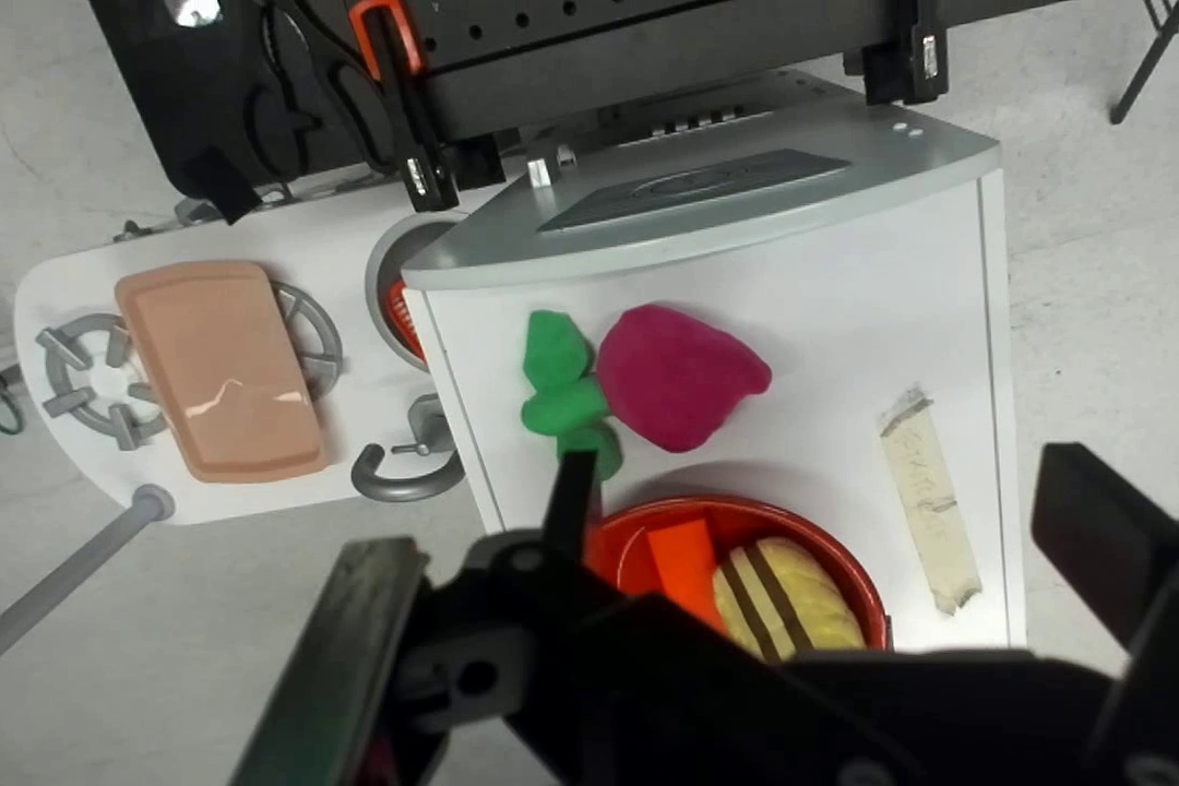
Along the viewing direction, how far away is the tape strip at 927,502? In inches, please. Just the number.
14.8
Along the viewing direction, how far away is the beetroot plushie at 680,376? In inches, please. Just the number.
12.3
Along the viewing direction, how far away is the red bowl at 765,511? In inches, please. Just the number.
13.6
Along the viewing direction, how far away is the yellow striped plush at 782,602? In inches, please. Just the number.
13.7
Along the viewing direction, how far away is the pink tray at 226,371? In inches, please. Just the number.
30.3
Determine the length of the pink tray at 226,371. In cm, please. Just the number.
22.3
